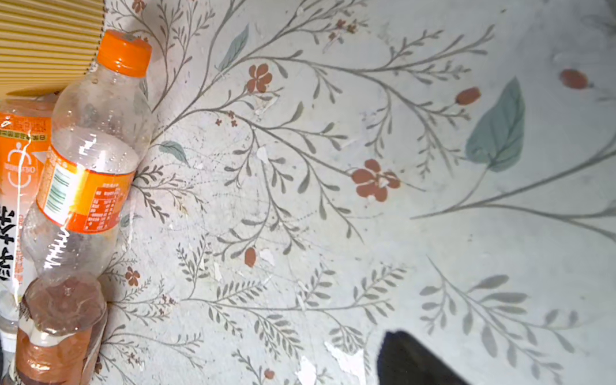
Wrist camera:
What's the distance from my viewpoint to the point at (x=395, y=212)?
The point at (x=395, y=212) has a depth from the camera of 19.6 centimetres.

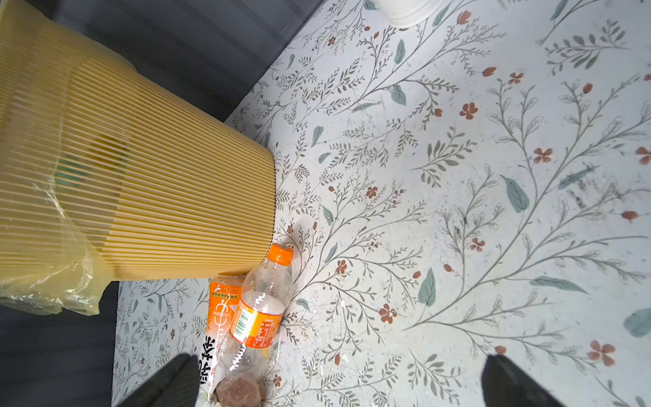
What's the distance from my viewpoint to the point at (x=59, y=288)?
The point at (x=59, y=288) has a depth from the camera of 28.7 centimetres.

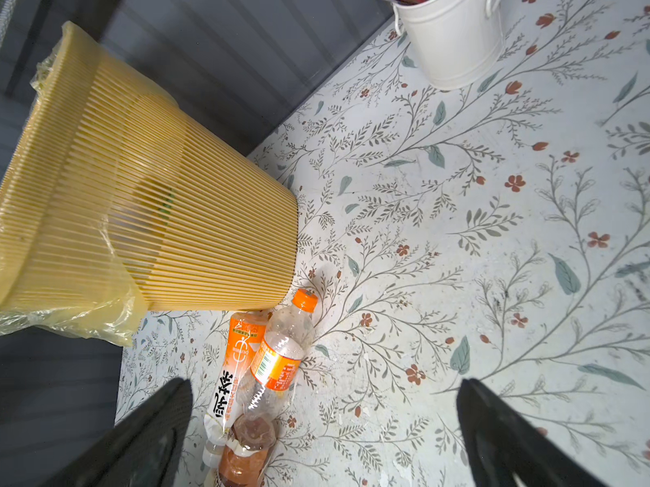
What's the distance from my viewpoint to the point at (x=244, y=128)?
The point at (x=244, y=128) has a depth from the camera of 56.3 centimetres.

